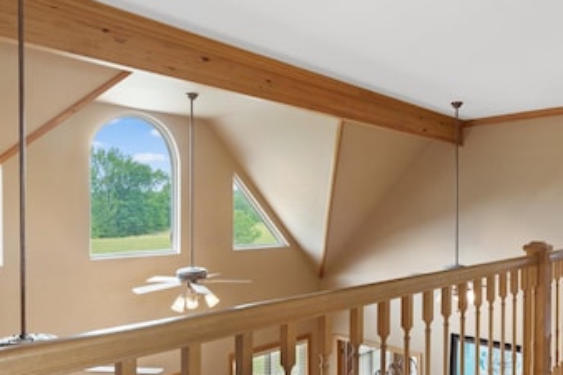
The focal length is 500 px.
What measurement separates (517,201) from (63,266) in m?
5.18

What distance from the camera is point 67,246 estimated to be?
5.09 m

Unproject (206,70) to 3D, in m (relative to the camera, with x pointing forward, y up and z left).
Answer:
(3.70, 0.84, 0.53)

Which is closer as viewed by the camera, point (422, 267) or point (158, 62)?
point (158, 62)

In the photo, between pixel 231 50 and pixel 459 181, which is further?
pixel 459 181

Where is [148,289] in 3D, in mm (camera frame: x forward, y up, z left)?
(4168, -861, 1094)

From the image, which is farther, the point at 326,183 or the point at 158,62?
the point at 326,183

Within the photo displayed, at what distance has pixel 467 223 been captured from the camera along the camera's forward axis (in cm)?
633

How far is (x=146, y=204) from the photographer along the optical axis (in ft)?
19.3

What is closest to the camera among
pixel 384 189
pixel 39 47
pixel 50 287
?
pixel 39 47

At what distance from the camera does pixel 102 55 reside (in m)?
3.12

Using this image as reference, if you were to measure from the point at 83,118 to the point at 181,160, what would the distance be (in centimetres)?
123

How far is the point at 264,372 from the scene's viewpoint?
6961 mm

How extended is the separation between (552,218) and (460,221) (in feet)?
3.64

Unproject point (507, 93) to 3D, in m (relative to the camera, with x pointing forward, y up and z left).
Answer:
(5.01, 0.95, -2.32)

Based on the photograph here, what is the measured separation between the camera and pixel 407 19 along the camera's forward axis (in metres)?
3.19

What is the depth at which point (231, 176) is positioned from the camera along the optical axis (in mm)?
6585

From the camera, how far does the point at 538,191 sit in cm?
576

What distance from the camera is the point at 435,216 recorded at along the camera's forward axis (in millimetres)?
6663

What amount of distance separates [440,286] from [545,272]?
1.11 metres

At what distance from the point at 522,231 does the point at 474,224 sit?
0.60 metres

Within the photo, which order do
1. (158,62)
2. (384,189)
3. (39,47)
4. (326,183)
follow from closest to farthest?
(39,47) < (158,62) < (326,183) < (384,189)

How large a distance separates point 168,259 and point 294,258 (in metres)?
2.18
